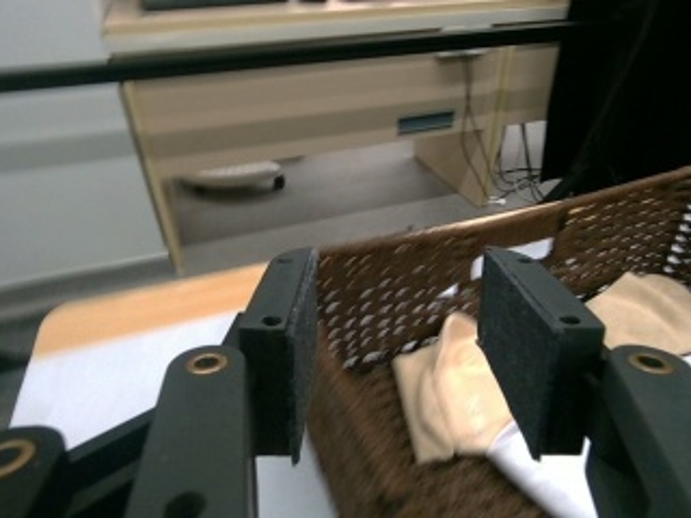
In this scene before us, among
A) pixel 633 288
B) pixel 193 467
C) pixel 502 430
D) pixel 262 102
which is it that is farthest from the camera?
pixel 262 102

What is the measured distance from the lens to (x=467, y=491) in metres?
0.284

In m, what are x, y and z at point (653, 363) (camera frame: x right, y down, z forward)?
(0.045, 0.015, 0.067)

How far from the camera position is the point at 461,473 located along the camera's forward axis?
0.959ft

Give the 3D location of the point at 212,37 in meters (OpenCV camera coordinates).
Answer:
(-0.345, -0.577, 1.221)

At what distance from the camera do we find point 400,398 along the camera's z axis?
33.7 centimetres

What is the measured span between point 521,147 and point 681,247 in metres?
1.505

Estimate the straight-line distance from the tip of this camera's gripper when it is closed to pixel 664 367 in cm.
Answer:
5.9

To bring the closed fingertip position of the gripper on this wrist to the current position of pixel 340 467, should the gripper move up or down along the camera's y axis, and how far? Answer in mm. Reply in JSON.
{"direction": "down", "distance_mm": 100}

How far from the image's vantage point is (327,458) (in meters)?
0.273

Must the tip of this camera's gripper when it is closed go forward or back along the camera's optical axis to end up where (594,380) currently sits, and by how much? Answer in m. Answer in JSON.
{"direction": "back", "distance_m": 0.042}

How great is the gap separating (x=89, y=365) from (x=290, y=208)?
5.062 ft

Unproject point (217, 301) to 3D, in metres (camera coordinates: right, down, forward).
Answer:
(-0.128, 0.042, 0.469)

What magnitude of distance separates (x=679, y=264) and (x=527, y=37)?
3.432ft

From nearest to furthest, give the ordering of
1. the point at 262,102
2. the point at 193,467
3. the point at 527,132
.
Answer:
1. the point at 193,467
2. the point at 262,102
3. the point at 527,132

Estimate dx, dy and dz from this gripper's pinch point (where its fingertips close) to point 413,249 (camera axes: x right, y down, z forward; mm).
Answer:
(37, -14, 220)

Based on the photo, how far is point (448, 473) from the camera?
0.293 meters

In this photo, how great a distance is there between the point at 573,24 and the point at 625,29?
157 millimetres

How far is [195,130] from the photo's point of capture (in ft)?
4.553

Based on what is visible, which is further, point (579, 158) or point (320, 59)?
point (579, 158)

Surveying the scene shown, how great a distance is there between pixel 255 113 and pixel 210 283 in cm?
103.2

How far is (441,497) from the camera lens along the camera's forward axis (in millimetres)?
281

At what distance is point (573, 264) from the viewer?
1.300ft

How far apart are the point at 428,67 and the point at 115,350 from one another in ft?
4.557

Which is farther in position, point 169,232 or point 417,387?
point 169,232

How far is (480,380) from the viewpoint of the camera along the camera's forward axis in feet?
1.081
